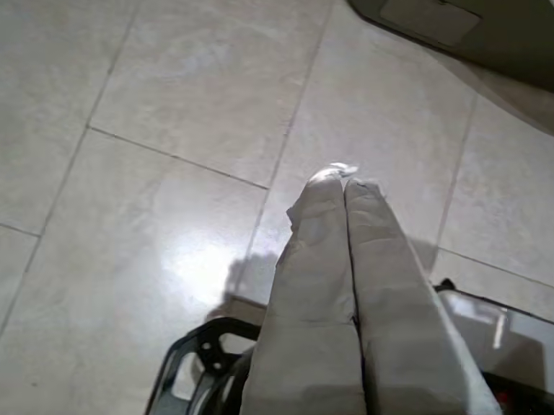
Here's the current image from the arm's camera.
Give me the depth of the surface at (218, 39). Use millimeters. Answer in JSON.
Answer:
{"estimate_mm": 896}
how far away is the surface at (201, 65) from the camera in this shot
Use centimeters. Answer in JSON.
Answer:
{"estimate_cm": 88.5}
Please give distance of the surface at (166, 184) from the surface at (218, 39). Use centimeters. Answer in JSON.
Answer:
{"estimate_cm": 28.9}
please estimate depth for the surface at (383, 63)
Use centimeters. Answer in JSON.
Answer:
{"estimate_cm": 92.6}
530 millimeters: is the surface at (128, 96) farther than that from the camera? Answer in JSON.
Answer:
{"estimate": true}
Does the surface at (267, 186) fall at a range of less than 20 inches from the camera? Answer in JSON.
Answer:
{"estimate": false}
